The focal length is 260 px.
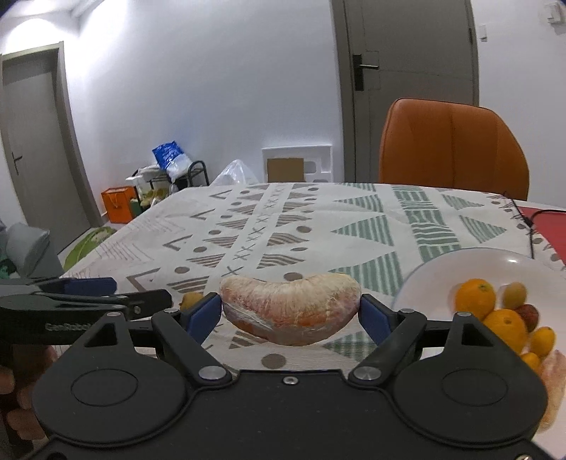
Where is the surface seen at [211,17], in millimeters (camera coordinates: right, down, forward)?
(-525, -1420, 1240)

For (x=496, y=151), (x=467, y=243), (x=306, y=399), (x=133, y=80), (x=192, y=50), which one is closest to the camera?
(x=306, y=399)

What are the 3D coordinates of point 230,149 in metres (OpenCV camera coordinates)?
(-0.416, -0.577, 1.711)

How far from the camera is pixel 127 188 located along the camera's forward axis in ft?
6.391

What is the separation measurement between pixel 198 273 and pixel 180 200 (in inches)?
10.52

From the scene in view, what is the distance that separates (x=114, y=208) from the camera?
2.074 m

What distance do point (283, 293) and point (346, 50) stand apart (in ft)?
5.142

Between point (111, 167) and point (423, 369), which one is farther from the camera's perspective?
point (111, 167)

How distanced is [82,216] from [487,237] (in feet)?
9.720

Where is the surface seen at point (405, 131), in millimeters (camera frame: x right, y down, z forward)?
(280, -250, 569)

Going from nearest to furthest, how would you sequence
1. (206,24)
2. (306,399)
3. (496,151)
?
(306,399), (496,151), (206,24)

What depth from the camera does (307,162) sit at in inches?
63.42

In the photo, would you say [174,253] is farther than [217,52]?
No

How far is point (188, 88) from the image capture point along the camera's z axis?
5.064ft

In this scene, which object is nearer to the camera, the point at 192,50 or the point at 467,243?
the point at 467,243

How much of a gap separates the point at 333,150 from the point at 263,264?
56.24 inches

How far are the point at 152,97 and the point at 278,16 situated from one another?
110.8cm

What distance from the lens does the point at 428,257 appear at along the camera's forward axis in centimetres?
25.5

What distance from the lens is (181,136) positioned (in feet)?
5.703

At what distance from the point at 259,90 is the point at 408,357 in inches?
66.81

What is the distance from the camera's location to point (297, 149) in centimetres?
158.4

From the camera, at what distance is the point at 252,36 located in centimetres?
128.3

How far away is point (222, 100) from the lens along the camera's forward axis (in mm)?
1547
